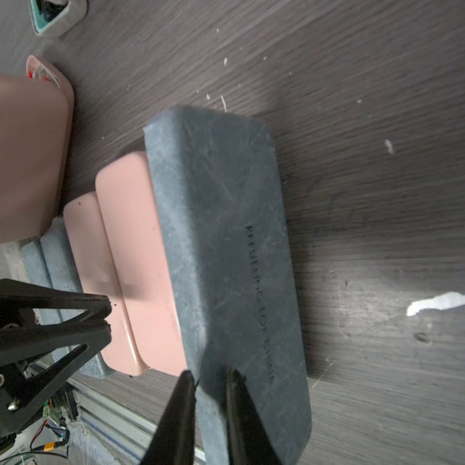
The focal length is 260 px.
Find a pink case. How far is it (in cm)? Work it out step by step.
Location: (124, 178)
Edges: (118, 159), (161, 371)
Size in the image = sqrt((161 - 118)^2 + (371 - 159)^2) = 216 px
Physical size: about 16.2 cm
Depth = focal length * physical size / size in the image = 260 * 16.2 / 216 = 19.5 cm
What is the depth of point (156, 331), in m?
0.210
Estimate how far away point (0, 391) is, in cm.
14.8
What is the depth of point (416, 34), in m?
0.106
